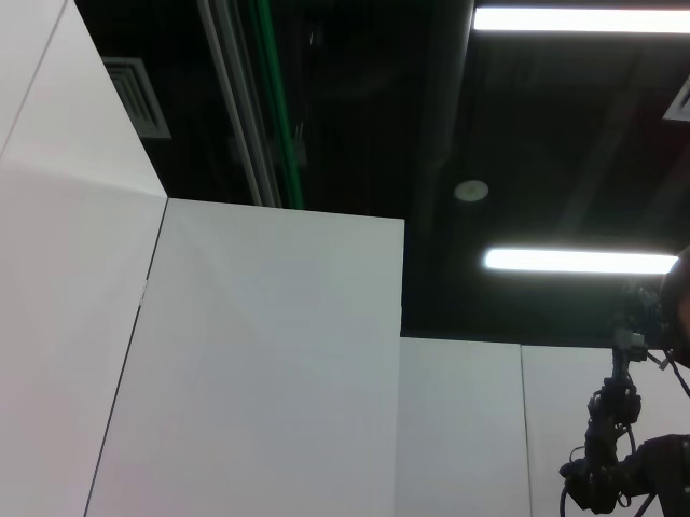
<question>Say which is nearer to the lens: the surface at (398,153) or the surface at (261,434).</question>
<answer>surface at (261,434)</answer>
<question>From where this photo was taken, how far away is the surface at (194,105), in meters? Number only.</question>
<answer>2.67</answer>
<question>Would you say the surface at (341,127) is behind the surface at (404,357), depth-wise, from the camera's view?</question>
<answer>yes</answer>
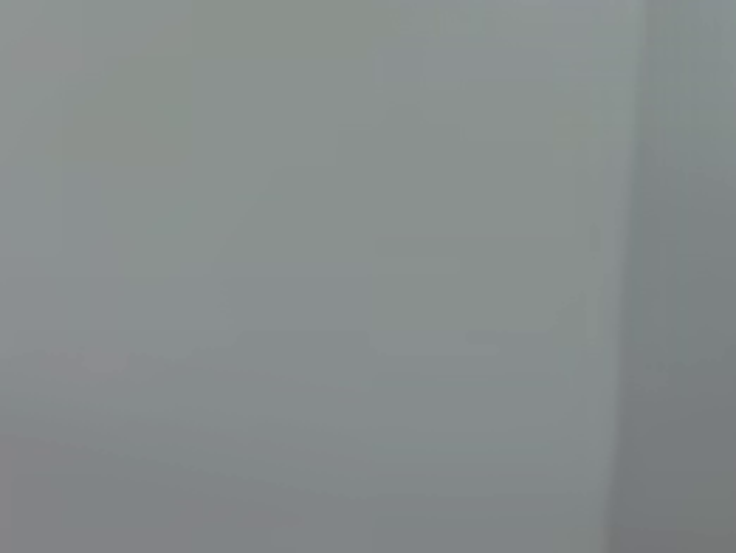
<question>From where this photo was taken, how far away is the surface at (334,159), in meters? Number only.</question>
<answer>0.85</answer>
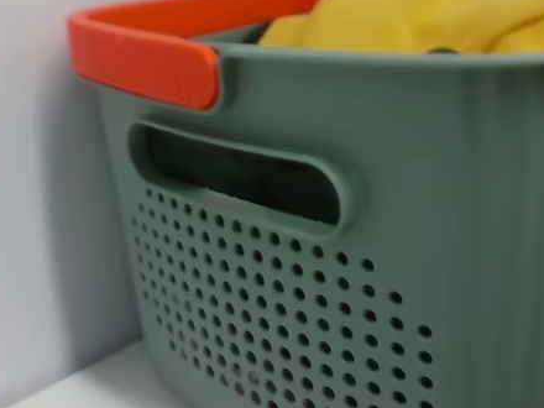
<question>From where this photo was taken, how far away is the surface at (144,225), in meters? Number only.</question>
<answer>0.38</answer>
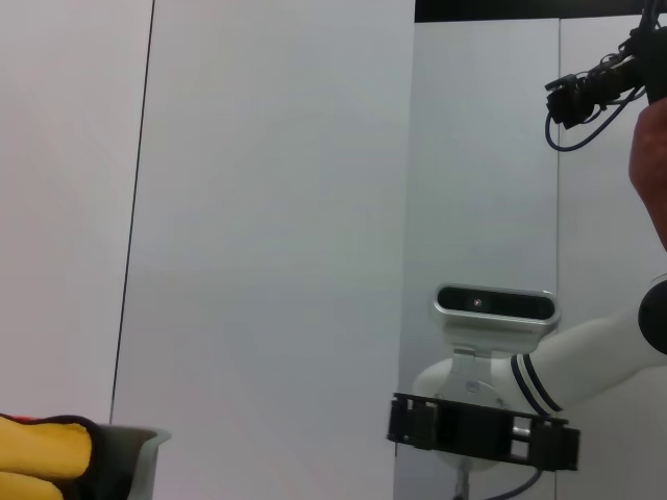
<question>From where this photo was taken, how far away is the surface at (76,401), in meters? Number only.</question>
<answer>0.78</answer>
